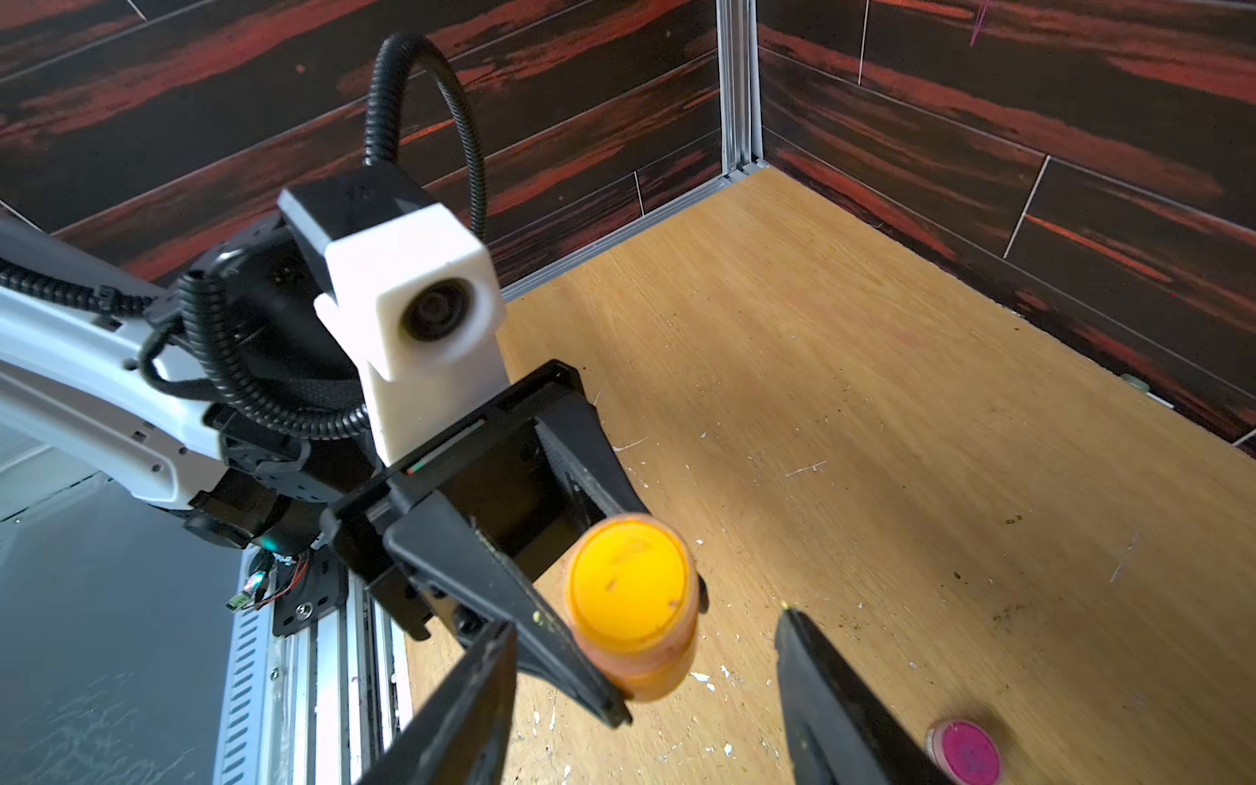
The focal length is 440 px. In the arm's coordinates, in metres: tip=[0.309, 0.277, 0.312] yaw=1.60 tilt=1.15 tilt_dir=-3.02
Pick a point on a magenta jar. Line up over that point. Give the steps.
Magenta jar: pixel (965, 751)
Where the gripper would land: (645, 647)
Gap right in the picture ≈ 0.153 m
Gap up in the picture ≈ -0.009 m
Picture right, in the arm's axes = (cos(yaw), sin(yaw)) = (cos(1.60), sin(1.60)) = (-0.029, 1.000)
Picture up, in the arm's axes = (-sin(yaw), cos(yaw)) = (-1.000, -0.029)
Move = gap right × picture right + gap up × picture up = 0.153 × (-0.029, 1.000) + (-0.009) × (-1.000, -0.029) = (0.005, 0.153) m
New position = tip + move = (0.309, 0.277) + (0.005, 0.153) = (0.314, 0.430) m
Length of the move = √(0.005² + 0.153²) = 0.153 m
Lined up before the move (within 0.02 m)? 0.153 ≥ 0.02, so no
